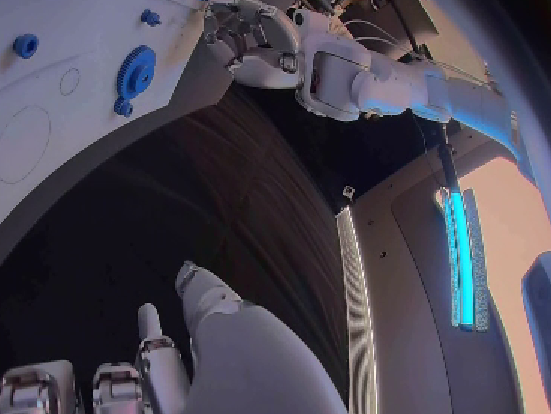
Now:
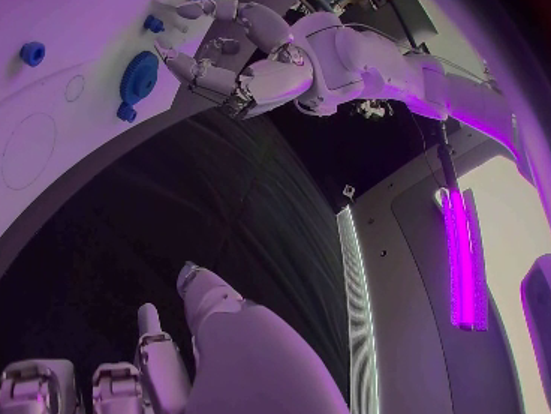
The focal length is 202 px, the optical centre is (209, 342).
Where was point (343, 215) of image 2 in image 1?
[343, 216]
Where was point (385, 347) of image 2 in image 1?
[384, 348]
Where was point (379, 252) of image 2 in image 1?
[379, 254]
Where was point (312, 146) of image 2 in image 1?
[312, 146]
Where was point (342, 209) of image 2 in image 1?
[341, 210]
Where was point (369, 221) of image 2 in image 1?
[368, 222]
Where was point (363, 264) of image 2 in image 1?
[362, 267]
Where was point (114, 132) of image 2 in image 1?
[111, 127]
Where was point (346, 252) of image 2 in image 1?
[346, 255]
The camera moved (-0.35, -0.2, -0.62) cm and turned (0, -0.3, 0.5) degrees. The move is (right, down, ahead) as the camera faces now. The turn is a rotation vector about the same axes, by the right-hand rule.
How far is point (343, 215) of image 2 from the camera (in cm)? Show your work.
Same point in image 1: (343, 216)
Lens distortion: too large to triangulate
Estimated depth ≈ 226.7 cm
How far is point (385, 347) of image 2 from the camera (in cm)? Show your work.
Same point in image 1: (384, 348)
Lens distortion: too large to triangulate
Estimated depth ≈ 135.4 cm
